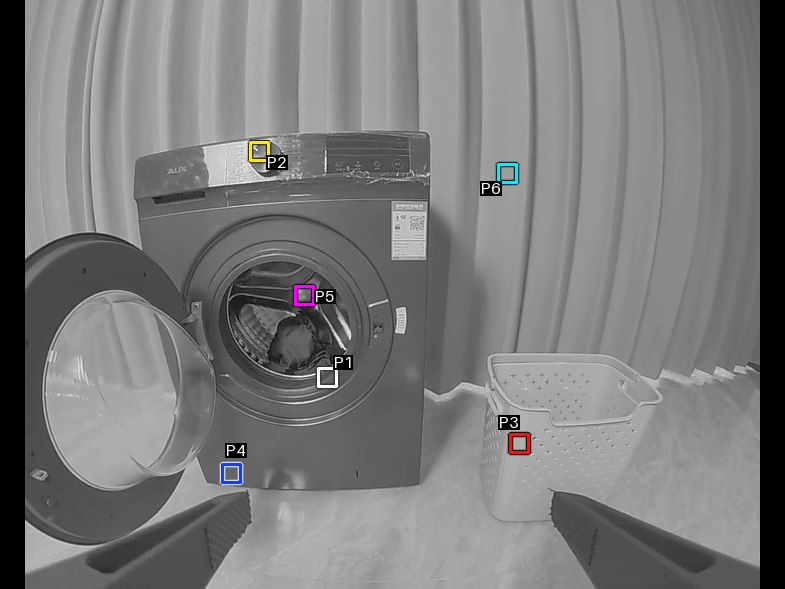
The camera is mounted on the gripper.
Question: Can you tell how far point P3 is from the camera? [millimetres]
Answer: Roughly 582 mm

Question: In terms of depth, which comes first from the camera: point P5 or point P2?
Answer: Point P2

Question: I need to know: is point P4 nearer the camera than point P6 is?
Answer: Yes

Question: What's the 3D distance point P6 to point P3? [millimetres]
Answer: Roughly 883 mm

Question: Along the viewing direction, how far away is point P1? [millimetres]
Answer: Roughly 695 mm

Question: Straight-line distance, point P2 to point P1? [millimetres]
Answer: Roughly 479 mm

